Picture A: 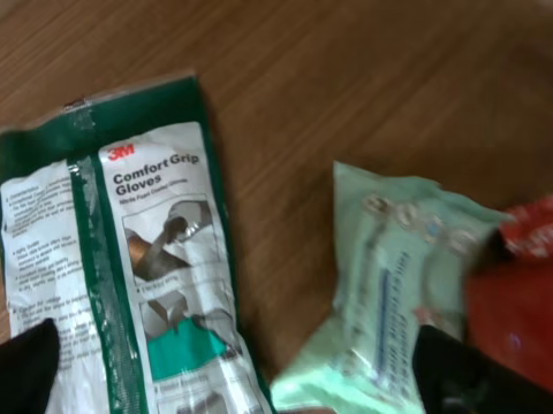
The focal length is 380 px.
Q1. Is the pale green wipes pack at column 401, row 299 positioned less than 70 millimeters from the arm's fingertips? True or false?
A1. False

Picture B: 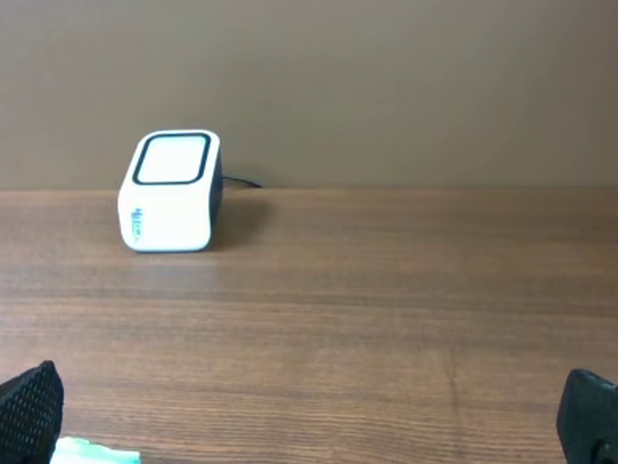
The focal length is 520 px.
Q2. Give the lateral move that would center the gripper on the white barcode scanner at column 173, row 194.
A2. Left by 132 millimeters

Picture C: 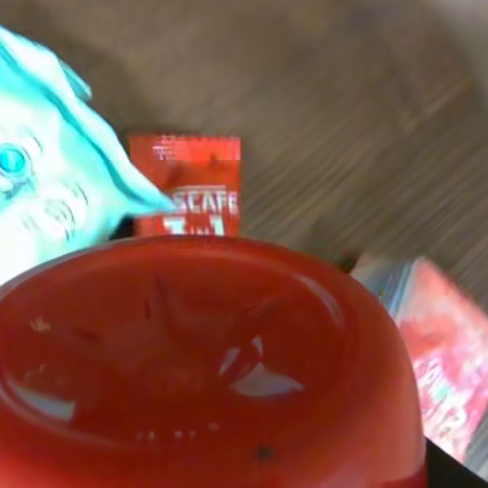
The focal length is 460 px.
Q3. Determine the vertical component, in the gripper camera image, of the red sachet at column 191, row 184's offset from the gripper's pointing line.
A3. Up by 31 millimeters

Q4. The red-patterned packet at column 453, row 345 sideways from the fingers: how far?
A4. Right by 80 millimeters

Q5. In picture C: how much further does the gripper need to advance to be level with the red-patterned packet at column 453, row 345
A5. ~42 millimeters

